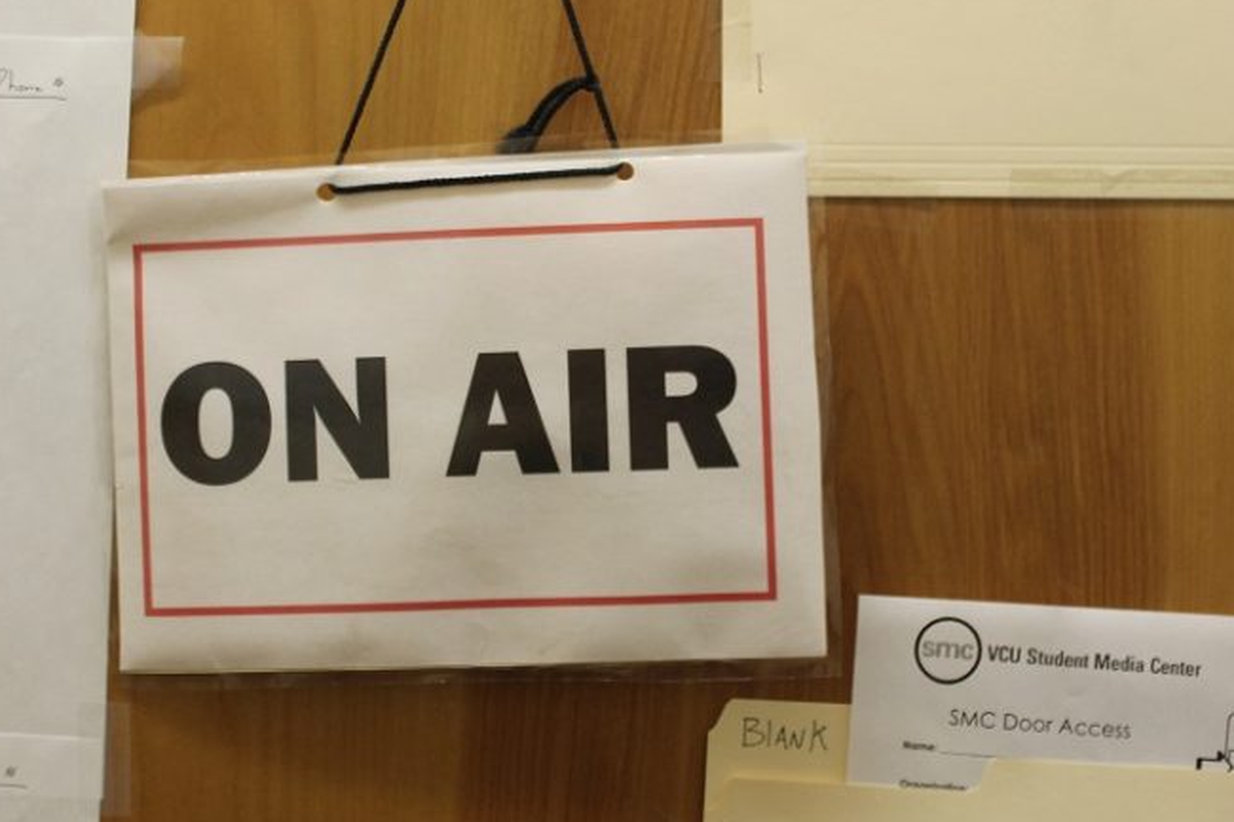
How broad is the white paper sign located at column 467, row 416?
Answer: 10.0 inches
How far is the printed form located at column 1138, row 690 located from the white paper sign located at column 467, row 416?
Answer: 10.6 inches
